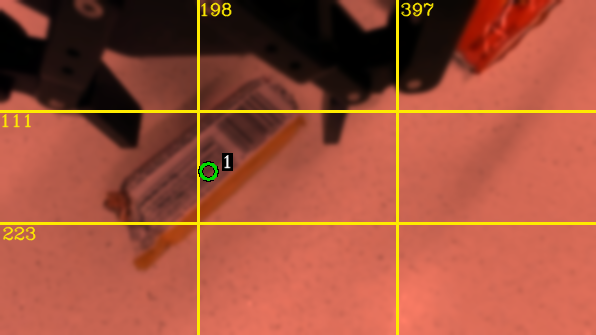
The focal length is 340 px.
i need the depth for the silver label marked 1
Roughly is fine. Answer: 179 millimetres.
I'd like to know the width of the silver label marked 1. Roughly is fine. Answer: That'd be about 34 millimetres.
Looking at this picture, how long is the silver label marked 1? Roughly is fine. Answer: About 112 millimetres, I think.
